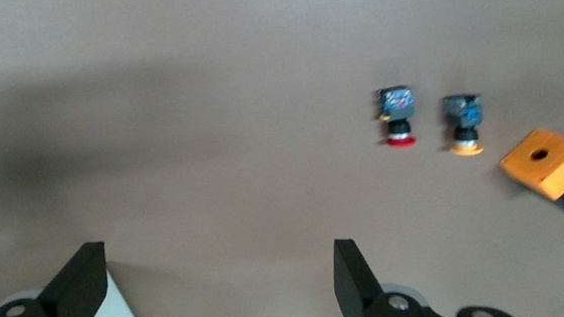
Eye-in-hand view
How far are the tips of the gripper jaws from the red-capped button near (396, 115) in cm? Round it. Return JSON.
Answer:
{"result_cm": 40}
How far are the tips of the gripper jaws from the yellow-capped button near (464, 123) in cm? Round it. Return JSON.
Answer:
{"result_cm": 45}
